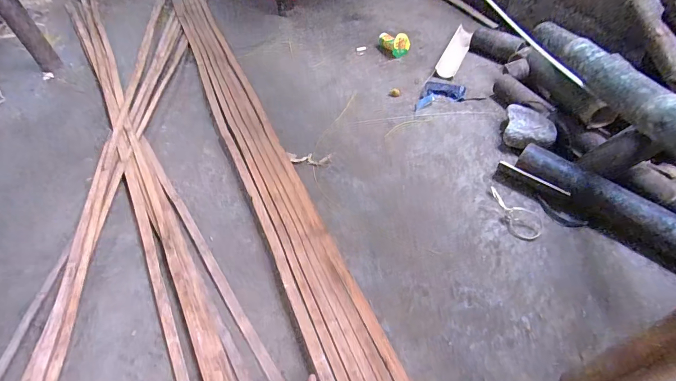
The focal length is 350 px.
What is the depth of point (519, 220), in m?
0.750
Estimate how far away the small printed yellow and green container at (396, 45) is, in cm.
118.3
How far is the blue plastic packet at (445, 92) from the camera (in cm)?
101.7
